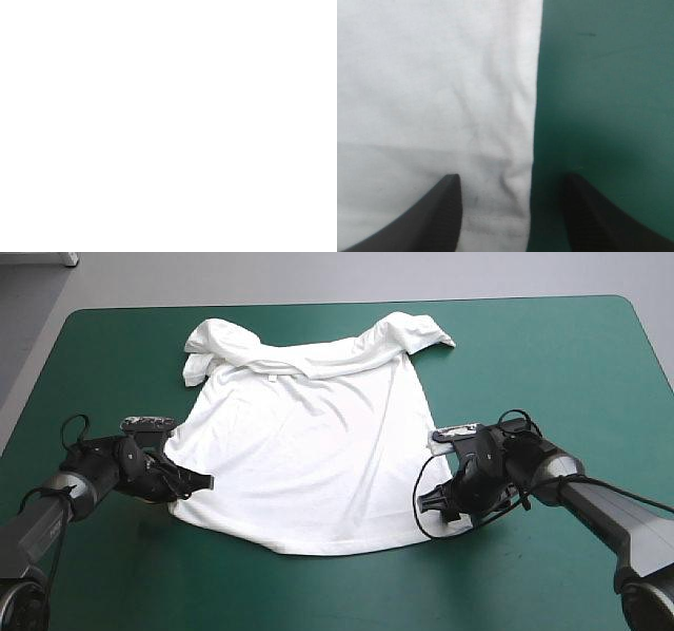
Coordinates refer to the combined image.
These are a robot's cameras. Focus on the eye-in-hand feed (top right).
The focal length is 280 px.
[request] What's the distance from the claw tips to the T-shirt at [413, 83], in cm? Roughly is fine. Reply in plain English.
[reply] The separation between the fingertips and the T-shirt at [413, 83] measures 6 cm.
